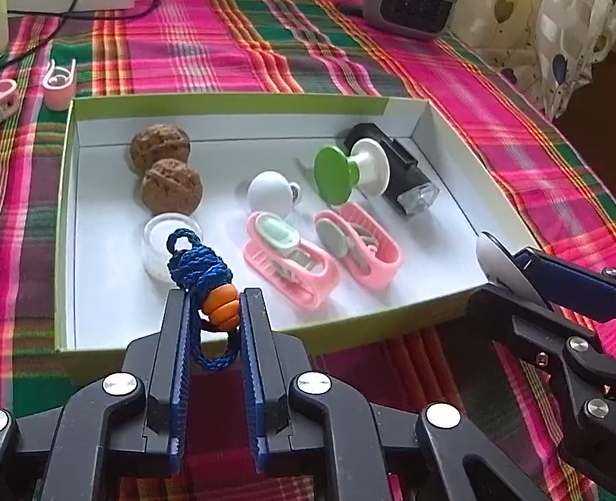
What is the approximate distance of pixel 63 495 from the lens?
49 mm

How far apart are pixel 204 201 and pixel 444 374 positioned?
15.4cm

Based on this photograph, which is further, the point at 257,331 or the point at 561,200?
the point at 561,200

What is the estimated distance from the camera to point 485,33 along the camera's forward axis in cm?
67.8

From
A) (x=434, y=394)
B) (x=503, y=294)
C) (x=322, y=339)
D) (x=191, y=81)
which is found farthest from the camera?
(x=191, y=81)

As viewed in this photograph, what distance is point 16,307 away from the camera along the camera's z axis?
0.495 feet

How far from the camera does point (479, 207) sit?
259 millimetres

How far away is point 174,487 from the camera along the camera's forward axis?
134 mm

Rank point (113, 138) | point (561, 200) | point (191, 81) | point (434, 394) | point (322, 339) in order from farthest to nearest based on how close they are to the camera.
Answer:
point (561, 200) > point (191, 81) > point (113, 138) > point (434, 394) > point (322, 339)

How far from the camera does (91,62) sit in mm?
269

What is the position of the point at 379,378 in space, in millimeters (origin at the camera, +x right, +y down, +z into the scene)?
(35, 59, 187)

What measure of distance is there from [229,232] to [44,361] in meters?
0.11

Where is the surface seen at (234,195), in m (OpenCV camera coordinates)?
(-0.040, -0.030, 0.226)

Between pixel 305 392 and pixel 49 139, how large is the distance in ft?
0.72

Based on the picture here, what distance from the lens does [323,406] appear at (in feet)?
0.26

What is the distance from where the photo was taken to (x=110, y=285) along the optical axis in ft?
0.56

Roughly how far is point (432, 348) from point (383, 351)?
0.094 feet

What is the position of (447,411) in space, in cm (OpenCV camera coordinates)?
(3.0, 3.3, 7.9)

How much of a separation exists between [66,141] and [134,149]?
0.126 feet

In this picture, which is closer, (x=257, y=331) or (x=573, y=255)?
(x=257, y=331)

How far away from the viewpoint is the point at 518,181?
0.32 meters

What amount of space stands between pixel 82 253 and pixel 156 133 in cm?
7.3
